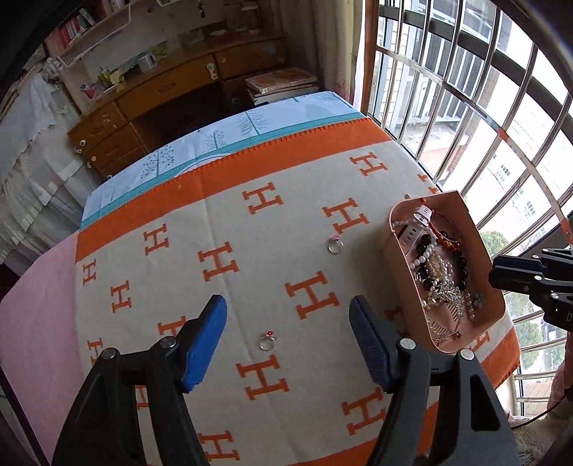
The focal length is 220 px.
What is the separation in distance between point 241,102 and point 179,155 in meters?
0.751

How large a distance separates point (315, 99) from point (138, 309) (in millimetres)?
524

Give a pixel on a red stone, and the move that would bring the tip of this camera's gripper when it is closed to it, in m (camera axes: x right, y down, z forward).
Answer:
(268, 341), offset (-0.018, 0.070, 0.089)

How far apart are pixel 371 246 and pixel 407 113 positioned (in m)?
0.720

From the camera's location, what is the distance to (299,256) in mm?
259

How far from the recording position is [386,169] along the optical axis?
1.005 ft

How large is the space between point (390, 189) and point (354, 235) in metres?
0.100

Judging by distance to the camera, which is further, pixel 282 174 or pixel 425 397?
pixel 282 174

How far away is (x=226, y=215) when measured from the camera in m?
0.296

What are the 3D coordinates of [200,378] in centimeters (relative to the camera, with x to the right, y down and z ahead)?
(-3.1, 4.9, 6.4)

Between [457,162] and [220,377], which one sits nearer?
[220,377]

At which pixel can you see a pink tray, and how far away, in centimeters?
[401, 265], 20.3 centimeters

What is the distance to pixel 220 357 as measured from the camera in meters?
0.216

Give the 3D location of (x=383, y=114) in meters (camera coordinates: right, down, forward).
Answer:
(0.423, -0.552, 0.761)

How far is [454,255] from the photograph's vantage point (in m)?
0.228

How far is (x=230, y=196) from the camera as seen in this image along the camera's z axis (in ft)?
1.017

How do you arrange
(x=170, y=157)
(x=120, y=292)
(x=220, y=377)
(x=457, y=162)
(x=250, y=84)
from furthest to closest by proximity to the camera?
1. (x=457, y=162)
2. (x=250, y=84)
3. (x=170, y=157)
4. (x=120, y=292)
5. (x=220, y=377)

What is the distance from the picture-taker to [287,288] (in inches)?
9.63

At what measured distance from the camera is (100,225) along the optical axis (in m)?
0.325

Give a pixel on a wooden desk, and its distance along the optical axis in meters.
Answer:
[172,93], 0.743 meters
